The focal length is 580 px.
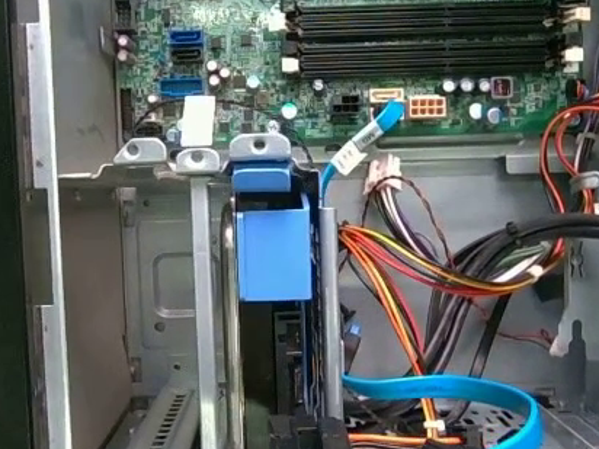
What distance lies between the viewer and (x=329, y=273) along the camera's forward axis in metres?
0.181

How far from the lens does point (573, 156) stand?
1.017ft

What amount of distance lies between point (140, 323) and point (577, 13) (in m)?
0.283

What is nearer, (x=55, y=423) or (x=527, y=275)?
(x=55, y=423)

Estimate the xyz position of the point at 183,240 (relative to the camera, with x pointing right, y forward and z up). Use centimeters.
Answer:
(-6.6, 32.3, -0.9)

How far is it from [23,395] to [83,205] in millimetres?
112

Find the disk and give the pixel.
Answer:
(272, 234)

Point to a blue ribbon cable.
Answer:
(490,388)

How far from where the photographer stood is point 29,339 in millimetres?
152

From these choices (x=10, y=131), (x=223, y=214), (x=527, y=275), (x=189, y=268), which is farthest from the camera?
(x=189, y=268)

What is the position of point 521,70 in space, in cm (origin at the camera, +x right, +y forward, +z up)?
(11.6, 30.7, 8.1)

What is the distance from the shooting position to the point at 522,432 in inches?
5.83

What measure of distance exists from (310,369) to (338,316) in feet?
0.062

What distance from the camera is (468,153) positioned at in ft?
1.059

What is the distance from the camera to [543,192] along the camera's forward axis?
1.078 ft

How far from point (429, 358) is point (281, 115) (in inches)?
5.65

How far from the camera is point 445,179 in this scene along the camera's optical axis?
0.324 metres

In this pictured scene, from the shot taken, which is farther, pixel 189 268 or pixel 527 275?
pixel 189 268

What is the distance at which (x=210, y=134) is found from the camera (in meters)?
0.243
